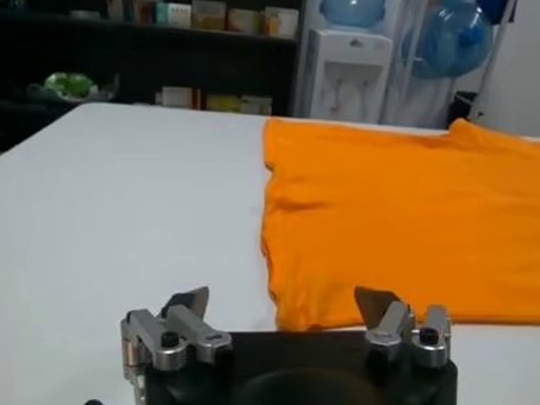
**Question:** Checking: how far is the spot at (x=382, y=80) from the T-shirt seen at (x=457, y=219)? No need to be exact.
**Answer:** roughly 132 cm

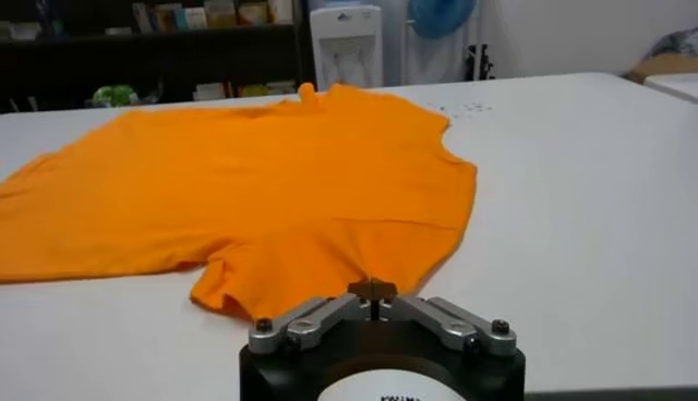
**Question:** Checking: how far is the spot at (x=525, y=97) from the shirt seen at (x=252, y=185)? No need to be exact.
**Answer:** roughly 45 cm

